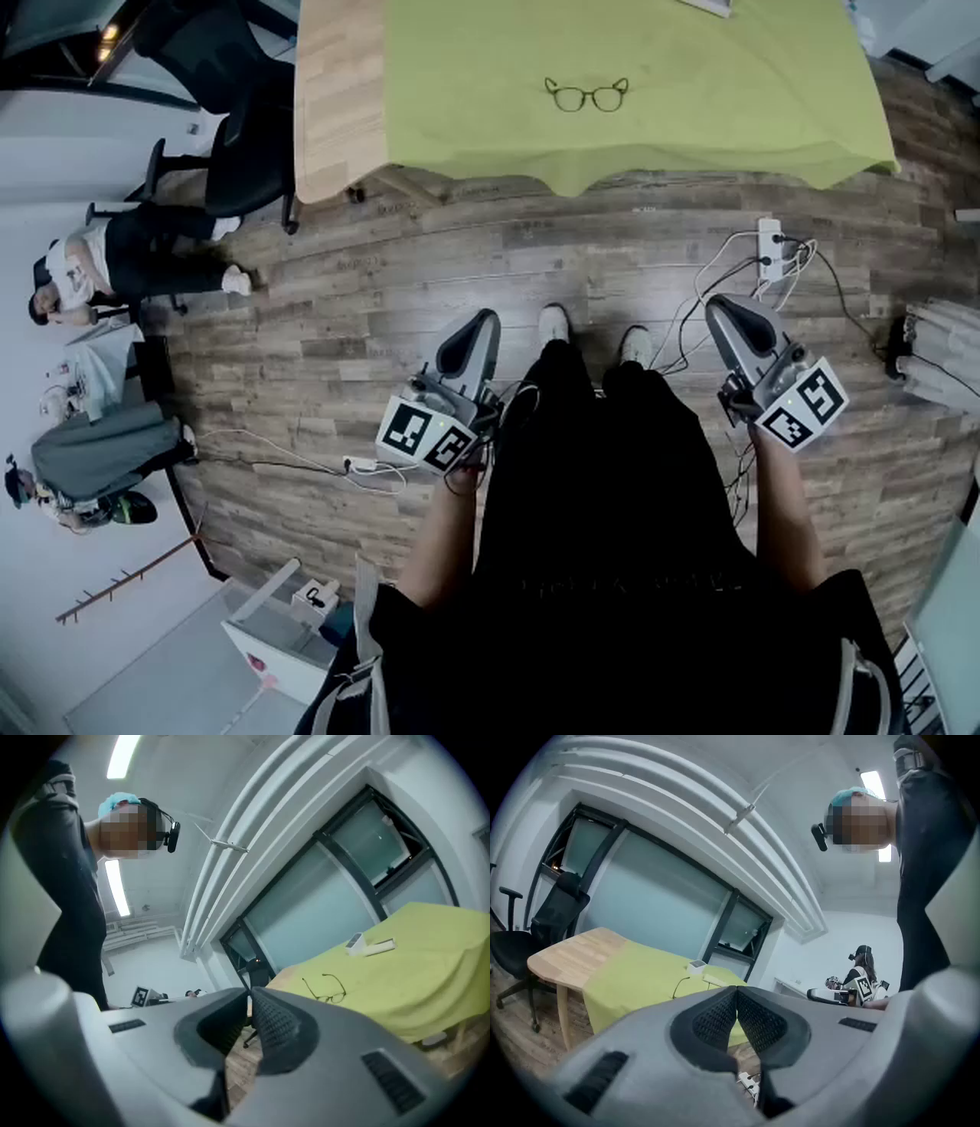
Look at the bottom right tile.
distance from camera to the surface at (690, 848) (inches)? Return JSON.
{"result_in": 39.8}
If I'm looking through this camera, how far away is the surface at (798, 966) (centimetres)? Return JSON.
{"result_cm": 224.5}
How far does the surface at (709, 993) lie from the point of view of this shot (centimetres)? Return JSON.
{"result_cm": 9.3}
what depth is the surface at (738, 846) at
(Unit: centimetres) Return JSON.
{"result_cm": 104.5}
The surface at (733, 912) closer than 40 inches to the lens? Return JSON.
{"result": false}
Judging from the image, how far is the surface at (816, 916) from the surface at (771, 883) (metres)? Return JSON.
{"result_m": 1.056}
